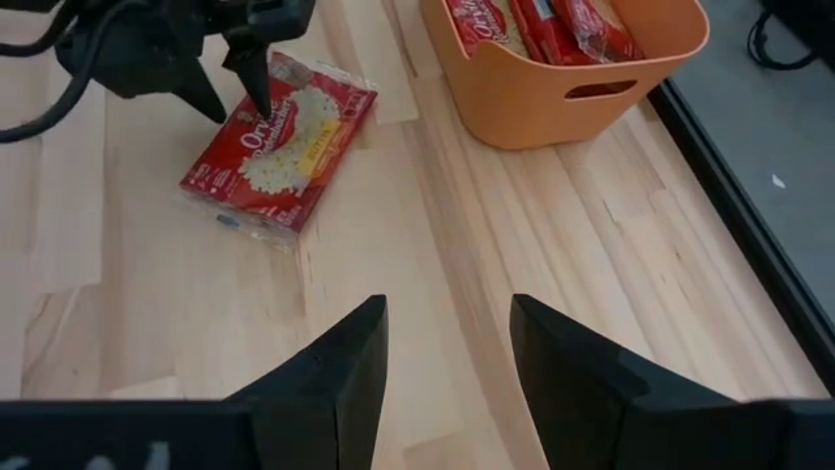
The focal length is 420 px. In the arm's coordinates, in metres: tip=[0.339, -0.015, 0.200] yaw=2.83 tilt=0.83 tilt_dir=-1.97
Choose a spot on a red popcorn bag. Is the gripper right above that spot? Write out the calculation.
Red popcorn bag: at (262, 171)
Going straight down, the gripper lands at: (400, 399)
Offset right in the picture ~ -0.114 m
Offset up in the picture ~ 0.165 m
Picture right, in the arm's axes = (cos(yaw), sin(yaw)) = (cos(2.83), sin(2.83)) = (-0.952, 0.307)
Picture up, in the arm's axes = (-sin(yaw), cos(yaw)) = (-0.307, -0.952)
Move = offset right * picture right + offset up * picture up = -0.114 * (-0.952, 0.307) + 0.165 * (-0.307, -0.952) = (0.058, -0.192) m
New position = tip + move = (0.339, -0.015) + (0.058, -0.192) = (0.397, -0.207) m
Distance to move = sqrt(0.058**2 + (-0.192)**2) = 0.201 m
Lined up (within 0.02 m)? 0.201 >= 0.02, so no
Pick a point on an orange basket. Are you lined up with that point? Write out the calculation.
Orange basket: at (519, 112)
Going straight down, the gripper lands at: (400, 399)
Offset right in the picture ~ 0.087 m
Offset up in the picture ~ 0.210 m
Picture right, in the arm's axes = (cos(yaw), sin(yaw)) = (cos(2.83), sin(2.83)) = (-0.952, 0.307)
Picture up, in the arm's axes = (-sin(yaw), cos(yaw)) = (-0.307, -0.952)
Move = offset right * picture right + offset up * picture up = 0.087 * (-0.952, 0.307) + 0.210 * (-0.307, -0.952) = (-0.147, -0.173) m
New position = tip + move = (0.339, -0.015) + (-0.147, -0.173) = (0.192, -0.188) m
Distance to move = sqrt((-0.147)**2 + (-0.173)**2) = 0.227 m
Lined up (within 0.02 m)? 0.227 >= 0.02, so no
